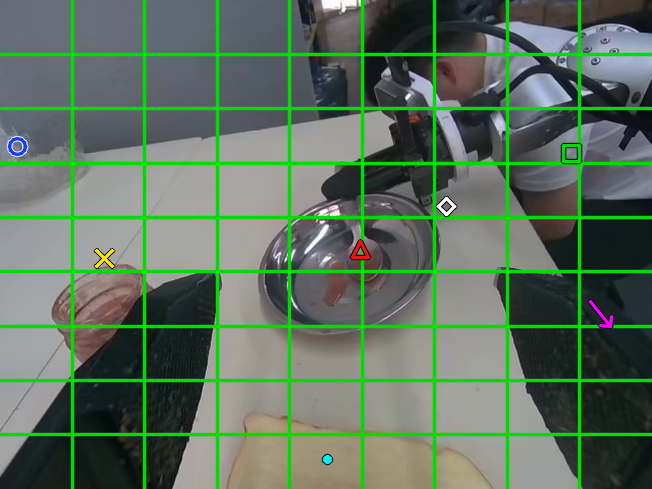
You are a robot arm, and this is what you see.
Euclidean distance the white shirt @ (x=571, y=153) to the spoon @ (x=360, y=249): 356 mm
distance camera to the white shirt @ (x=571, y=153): 505 mm
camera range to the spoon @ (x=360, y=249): 326 mm
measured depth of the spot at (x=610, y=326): 65 mm
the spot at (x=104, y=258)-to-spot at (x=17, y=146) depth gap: 241 mm
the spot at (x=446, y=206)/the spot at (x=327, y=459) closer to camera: The spot at (x=327, y=459)
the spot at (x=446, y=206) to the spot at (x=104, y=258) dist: 347 mm
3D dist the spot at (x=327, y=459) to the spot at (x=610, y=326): 184 mm
